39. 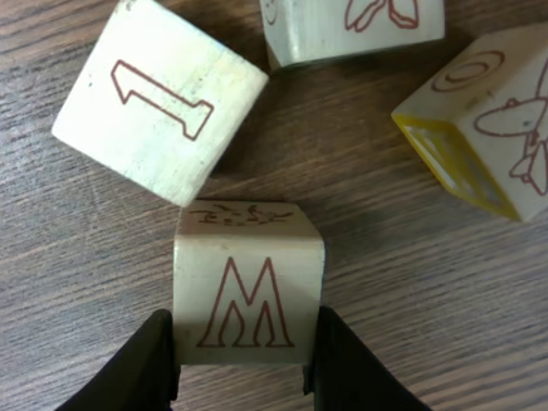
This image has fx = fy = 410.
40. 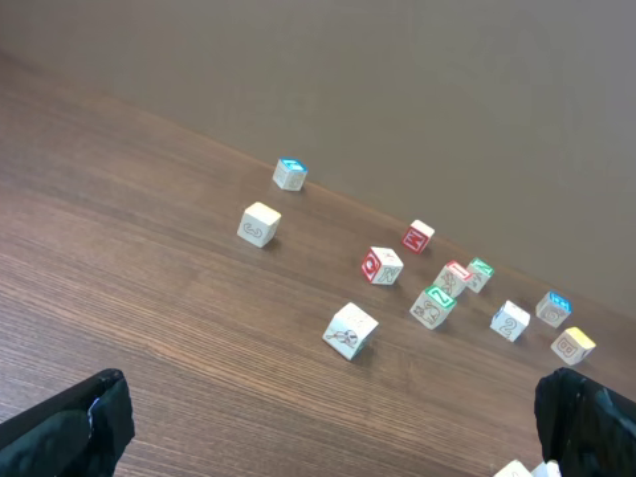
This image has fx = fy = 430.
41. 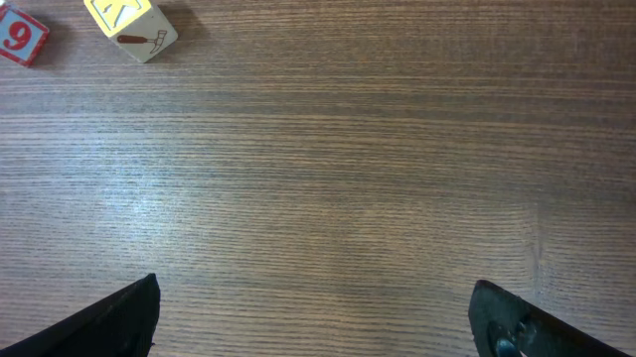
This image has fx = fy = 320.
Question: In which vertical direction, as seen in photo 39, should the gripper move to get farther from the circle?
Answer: Down

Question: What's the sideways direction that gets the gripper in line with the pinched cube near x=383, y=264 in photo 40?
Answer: Right

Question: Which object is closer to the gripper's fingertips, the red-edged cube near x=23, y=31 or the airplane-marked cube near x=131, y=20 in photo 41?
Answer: The airplane-marked cube

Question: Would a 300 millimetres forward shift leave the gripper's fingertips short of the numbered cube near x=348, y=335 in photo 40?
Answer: No

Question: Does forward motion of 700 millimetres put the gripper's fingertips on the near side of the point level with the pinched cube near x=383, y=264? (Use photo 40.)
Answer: No

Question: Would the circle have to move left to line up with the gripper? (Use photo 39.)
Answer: Yes

